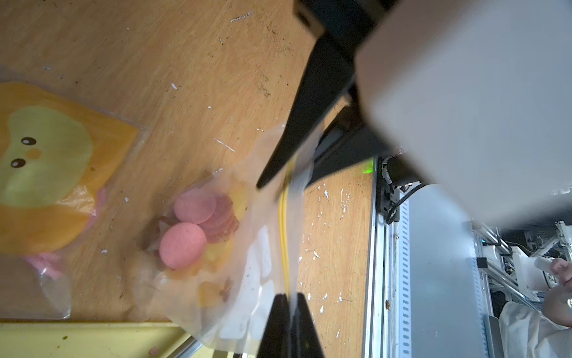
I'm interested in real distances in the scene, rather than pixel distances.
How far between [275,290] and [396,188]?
0.362m

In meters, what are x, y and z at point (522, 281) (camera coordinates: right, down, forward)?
(0.918, 0.373, 0.855)

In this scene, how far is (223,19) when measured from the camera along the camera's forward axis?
34.3 cm

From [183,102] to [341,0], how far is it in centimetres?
24.1

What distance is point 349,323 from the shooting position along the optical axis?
0.351m

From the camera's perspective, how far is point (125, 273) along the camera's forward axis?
0.671 feet

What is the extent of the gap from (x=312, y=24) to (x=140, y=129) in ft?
0.727

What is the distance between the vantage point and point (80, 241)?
7.57 inches

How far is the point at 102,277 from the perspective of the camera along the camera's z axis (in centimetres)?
19.5

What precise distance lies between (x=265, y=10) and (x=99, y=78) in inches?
11.91

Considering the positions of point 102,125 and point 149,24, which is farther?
point 149,24

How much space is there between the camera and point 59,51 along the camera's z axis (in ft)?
0.704

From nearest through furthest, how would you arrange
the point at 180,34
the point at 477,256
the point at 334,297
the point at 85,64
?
the point at 85,64 → the point at 180,34 → the point at 334,297 → the point at 477,256

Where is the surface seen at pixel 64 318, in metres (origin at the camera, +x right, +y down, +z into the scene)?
(-0.171, 0.101, 0.171)

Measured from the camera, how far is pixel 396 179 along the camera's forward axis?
471mm

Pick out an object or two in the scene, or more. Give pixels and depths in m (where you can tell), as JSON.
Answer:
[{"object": "clear bag", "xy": [246, 277]}, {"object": "pink cookies", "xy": [183, 244], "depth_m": 0.218}]

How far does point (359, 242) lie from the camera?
0.409 m

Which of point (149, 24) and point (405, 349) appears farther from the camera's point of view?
point (405, 349)
